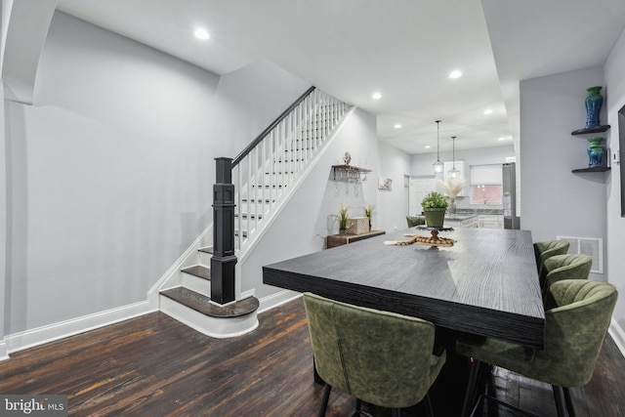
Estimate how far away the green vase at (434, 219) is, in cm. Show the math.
Opposite edges: (423, 212), (445, 212)
Real size ≈ 17.4 cm
Apparent size = 445 − 423 = 22 px
Focal length ≈ 300 px
Distance from the camera = focal length × real size / apparent size = 300 × 17.4 / 22 = 237.3 cm
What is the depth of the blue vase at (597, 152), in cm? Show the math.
Opposite edges: (595, 137), (597, 167)
Real size ≈ 29.2 cm
Apparent size = √((597 − 595)² + (167 − 137)²) = 30 px
Distance from the camera = focal length × real size / apparent size = 300 × 29.2 / 30 = 292.0 cm
